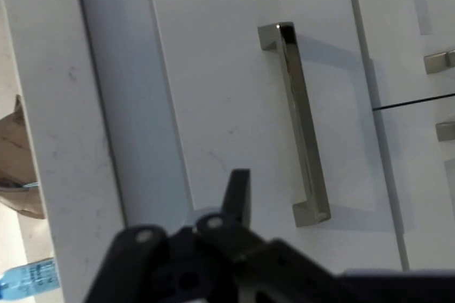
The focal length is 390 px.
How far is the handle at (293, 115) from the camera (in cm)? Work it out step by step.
True size ≈ 13.9 cm
Opposite edges: (275, 23), (314, 223)
Size in the image = √((314 - 275)² + (223 - 23)²) = 204 px
Depth = focal length × true size / size in the image = 390 × 13.9 / 204 = 26.6 cm
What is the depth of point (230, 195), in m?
0.134
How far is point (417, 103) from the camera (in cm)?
34.3
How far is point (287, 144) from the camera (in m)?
0.293
